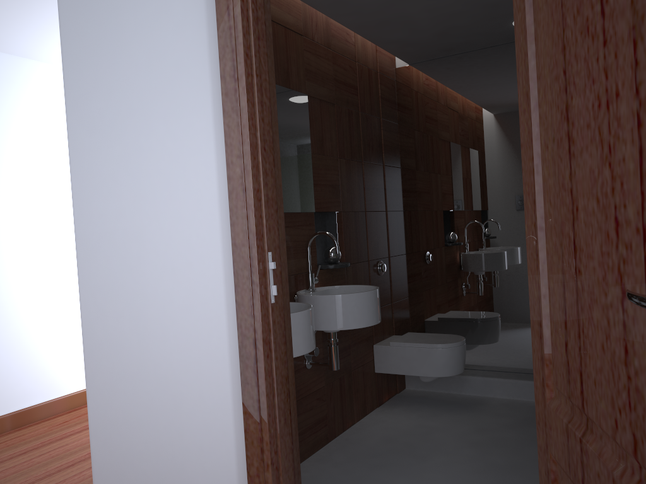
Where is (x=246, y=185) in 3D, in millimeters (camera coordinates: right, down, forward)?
(-201, -148, 1470)

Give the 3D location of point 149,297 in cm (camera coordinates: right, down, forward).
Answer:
(-54, 17, 175)

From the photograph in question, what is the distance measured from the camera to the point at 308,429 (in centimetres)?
290

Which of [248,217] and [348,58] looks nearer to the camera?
[248,217]

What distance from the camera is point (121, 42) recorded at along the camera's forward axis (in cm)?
175

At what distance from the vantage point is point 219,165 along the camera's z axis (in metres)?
1.57

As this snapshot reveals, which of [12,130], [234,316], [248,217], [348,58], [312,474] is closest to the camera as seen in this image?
[248,217]

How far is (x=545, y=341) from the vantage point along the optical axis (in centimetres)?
103

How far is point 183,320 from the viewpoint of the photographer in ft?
5.50

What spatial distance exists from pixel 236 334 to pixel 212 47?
0.81m

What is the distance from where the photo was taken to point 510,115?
3690mm

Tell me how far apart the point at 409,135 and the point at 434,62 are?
0.53 m

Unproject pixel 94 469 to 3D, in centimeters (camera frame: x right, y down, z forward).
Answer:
(-79, 78, 193)

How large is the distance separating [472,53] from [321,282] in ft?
6.42

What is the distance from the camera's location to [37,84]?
12.8ft

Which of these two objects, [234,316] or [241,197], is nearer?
[241,197]

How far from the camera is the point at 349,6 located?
2908mm

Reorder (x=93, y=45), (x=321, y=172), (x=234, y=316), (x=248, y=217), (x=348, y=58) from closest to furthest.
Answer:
(x=248, y=217), (x=234, y=316), (x=93, y=45), (x=321, y=172), (x=348, y=58)

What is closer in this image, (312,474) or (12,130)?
(312,474)

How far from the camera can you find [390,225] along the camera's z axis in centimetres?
388

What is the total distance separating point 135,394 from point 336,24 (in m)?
2.47

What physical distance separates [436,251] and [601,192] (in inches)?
129

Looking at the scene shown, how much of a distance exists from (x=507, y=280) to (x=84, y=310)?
2.76m
